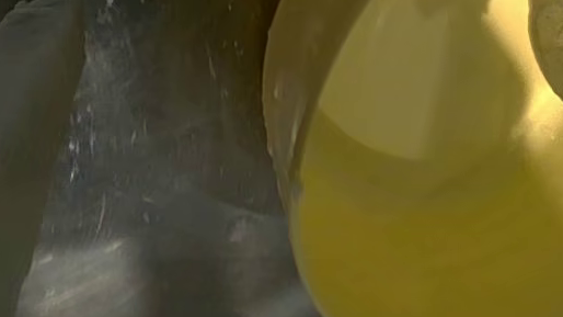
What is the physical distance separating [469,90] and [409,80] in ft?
0.066

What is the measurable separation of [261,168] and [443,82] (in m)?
0.053

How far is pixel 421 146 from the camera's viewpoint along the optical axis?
0.638ft

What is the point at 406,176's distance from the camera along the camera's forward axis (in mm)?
196

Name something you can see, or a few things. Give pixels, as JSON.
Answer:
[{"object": "yellow-green bowl", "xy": [500, 140]}]

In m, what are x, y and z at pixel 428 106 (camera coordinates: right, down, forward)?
(0.039, -0.014, 0.189)

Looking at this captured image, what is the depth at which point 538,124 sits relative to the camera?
0.205 meters

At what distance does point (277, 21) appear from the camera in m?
0.157

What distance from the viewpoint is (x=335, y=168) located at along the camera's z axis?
0.610ft

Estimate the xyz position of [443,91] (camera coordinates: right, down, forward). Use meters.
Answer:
(0.043, -0.018, 0.189)

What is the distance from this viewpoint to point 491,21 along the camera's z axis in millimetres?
184

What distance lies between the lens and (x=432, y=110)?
0.623 ft

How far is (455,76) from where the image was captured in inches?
7.38
